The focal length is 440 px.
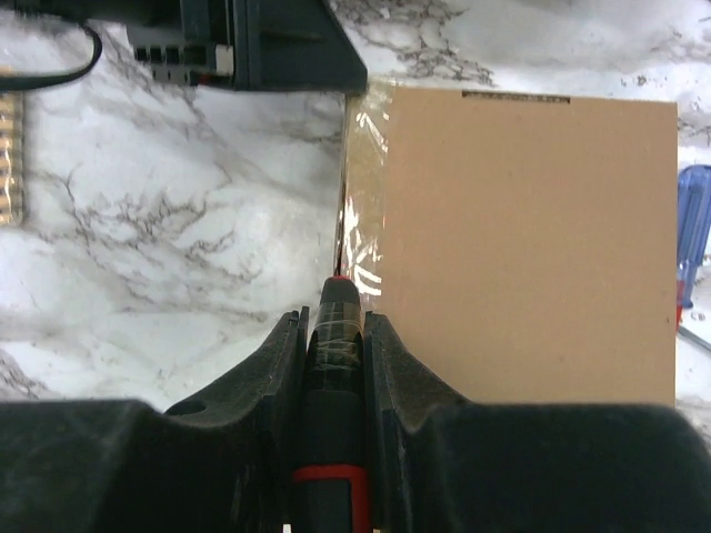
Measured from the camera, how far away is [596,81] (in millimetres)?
301

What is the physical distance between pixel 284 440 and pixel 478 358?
0.156 meters

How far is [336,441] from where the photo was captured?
9.4cm

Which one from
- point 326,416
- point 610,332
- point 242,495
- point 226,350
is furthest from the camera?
point 226,350

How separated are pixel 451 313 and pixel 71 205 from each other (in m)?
0.259

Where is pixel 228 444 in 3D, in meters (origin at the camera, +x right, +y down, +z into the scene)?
(-0.017, 0.023, 0.056)

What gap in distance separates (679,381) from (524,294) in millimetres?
156

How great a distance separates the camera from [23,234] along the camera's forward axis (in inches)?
11.41

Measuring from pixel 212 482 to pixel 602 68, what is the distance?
13.95 inches

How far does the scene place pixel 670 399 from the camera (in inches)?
8.82

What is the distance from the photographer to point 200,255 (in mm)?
291

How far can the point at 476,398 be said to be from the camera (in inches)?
8.90

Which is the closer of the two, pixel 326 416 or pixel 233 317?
pixel 326 416

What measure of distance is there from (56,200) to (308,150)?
0.571 ft

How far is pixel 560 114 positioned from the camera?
23.5 cm

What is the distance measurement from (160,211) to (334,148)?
0.410 feet

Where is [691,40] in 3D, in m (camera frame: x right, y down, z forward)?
(0.234, -0.162, 0.304)

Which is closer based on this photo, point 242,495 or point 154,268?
point 242,495

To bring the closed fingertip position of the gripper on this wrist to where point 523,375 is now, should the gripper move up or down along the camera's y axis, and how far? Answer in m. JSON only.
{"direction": "down", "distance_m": 0.036}

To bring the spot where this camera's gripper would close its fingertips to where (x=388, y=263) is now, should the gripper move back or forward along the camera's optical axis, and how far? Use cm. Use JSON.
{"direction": "forward", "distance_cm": 8.0}

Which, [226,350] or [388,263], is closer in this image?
[388,263]

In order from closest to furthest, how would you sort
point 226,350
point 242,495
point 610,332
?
1. point 242,495
2. point 610,332
3. point 226,350

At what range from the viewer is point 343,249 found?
0.232m

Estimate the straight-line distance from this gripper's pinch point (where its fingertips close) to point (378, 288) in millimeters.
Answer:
81

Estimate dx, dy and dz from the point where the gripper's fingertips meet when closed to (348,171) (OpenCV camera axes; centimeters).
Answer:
(0.0, -7.2, 8.3)

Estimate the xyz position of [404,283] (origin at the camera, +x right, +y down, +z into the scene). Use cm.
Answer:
(2.4, 0.7, 22.9)

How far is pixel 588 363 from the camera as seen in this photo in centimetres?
22.7
